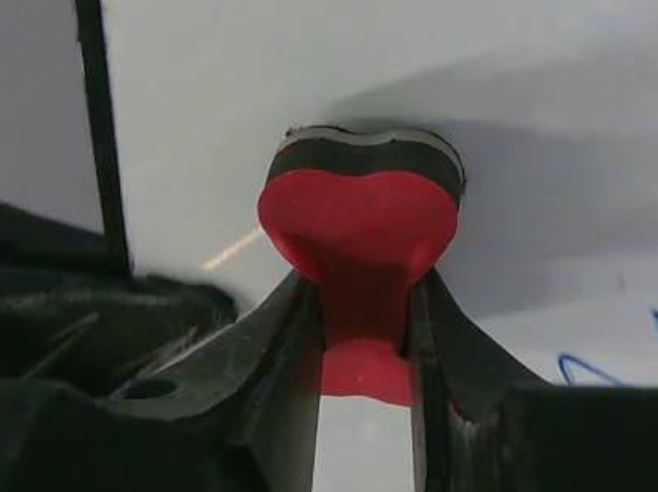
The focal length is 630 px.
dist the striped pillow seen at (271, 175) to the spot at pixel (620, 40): no striped pillow in this image
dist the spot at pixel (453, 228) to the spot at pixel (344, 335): 3.6 cm
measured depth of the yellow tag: not in view
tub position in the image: not in the image
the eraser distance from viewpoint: 11.5 cm
